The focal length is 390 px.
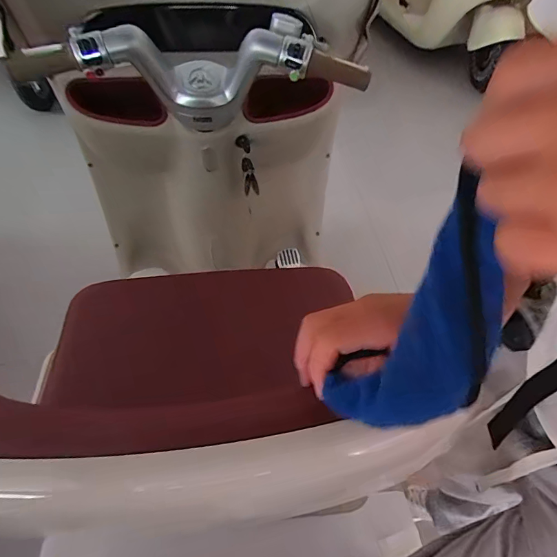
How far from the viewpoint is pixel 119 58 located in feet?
2.209

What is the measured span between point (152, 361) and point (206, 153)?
1.640ft

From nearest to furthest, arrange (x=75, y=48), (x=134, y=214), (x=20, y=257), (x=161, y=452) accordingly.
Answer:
(x=161, y=452) → (x=75, y=48) → (x=134, y=214) → (x=20, y=257)

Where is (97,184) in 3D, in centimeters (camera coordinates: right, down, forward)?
(-55.6, -28.7, 118.1)

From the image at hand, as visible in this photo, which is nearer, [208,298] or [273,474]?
[273,474]

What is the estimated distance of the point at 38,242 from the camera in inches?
78.15

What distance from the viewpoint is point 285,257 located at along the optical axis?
1243 millimetres

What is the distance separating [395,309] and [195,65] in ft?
2.419

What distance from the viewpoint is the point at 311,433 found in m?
0.254

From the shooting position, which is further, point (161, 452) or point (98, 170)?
point (98, 170)

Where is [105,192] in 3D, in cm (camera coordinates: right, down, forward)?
(-54.6, -27.2, 121.6)

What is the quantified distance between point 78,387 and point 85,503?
1.894 ft

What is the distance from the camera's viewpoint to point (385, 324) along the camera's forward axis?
0.839ft

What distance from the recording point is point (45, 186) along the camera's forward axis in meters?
1.754

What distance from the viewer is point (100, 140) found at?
3.296ft

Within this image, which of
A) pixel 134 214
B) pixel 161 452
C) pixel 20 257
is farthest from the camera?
pixel 20 257

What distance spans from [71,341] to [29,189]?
1.359 m

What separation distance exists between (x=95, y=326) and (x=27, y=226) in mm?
1509

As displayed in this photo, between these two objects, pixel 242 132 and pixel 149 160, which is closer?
pixel 242 132

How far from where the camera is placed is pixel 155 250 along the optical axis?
145.8 centimetres

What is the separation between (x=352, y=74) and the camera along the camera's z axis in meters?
0.756

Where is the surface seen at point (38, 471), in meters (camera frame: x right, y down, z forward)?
(-0.147, 0.118, 0.235)

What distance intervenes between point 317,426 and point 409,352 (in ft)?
0.261
